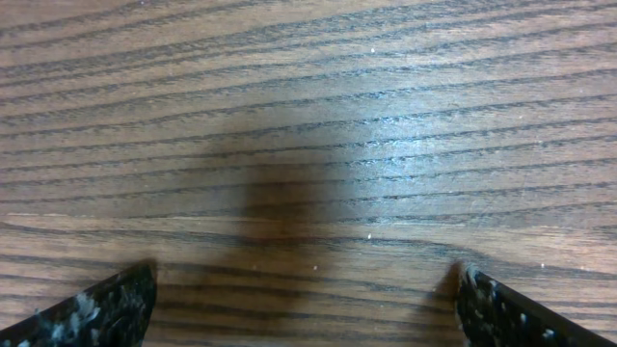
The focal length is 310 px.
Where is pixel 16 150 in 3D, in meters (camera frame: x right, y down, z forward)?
(-0.094, -0.008, 0.100)

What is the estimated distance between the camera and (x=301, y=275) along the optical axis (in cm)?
9.8

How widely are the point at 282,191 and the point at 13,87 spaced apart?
9.3 cm

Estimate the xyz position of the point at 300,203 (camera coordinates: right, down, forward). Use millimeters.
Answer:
(-3, 9, 99)

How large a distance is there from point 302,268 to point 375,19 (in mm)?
82

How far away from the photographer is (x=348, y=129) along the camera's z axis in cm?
9.9

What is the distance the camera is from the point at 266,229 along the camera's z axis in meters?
0.099

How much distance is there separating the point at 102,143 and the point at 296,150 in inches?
2.45

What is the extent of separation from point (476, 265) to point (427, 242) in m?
0.017

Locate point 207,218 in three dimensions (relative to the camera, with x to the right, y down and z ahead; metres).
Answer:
(-0.032, 0.014, 0.099)

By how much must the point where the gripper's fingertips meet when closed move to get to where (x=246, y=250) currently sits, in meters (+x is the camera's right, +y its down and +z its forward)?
(-0.019, -0.010, 0.003)

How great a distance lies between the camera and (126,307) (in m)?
0.083

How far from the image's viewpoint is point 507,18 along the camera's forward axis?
9.9cm

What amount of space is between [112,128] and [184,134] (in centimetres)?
2.4

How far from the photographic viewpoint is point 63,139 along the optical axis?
100mm

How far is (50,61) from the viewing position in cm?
10.0

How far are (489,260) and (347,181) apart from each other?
5.1 cm

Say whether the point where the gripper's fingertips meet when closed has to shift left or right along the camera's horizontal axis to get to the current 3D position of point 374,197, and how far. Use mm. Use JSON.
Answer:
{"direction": "right", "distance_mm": 21}

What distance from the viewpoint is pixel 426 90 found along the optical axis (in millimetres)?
99

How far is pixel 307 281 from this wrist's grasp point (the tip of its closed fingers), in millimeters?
3

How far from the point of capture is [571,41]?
0.324 ft
